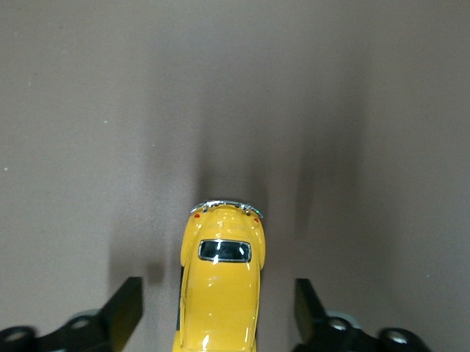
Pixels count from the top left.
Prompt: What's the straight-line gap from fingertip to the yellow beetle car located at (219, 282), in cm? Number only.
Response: 3.2

